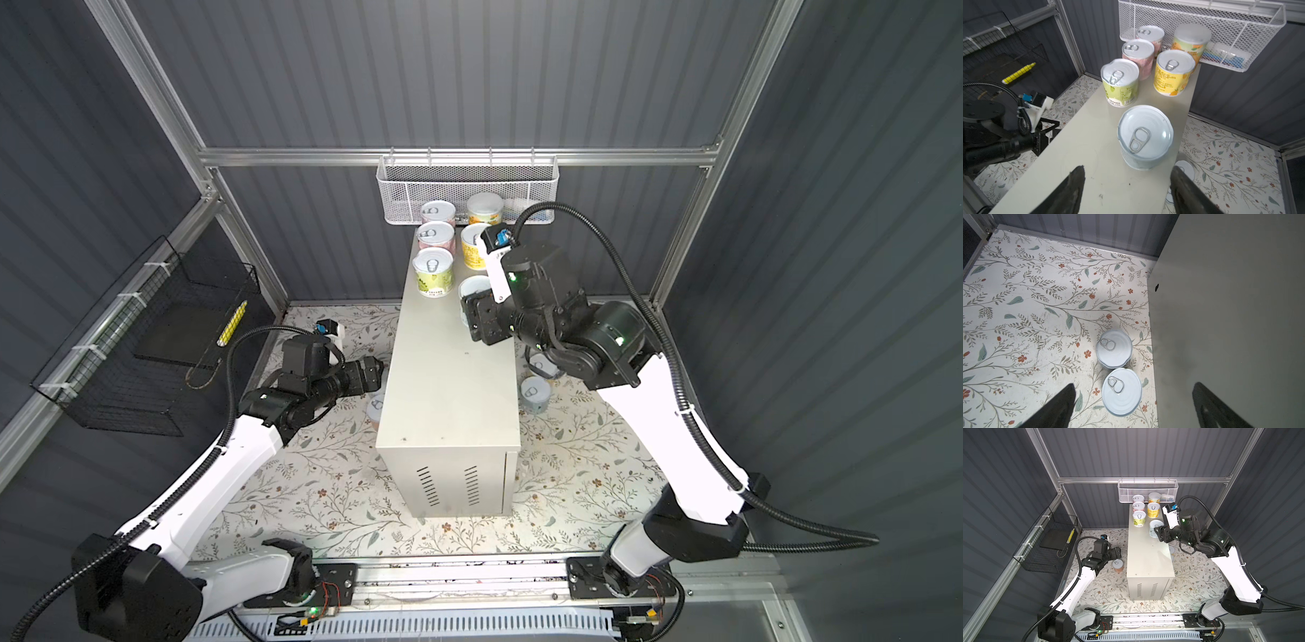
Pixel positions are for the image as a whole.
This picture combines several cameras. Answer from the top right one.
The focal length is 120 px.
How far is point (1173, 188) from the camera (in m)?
0.09
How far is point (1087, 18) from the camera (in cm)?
58.6
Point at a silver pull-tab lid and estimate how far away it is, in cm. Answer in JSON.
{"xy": [1144, 137], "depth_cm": 15.7}
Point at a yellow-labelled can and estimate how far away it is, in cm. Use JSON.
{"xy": [1173, 73], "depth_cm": 22.7}
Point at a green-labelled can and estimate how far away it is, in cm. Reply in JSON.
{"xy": [1120, 83], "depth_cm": 21.8}
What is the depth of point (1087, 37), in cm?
67.6
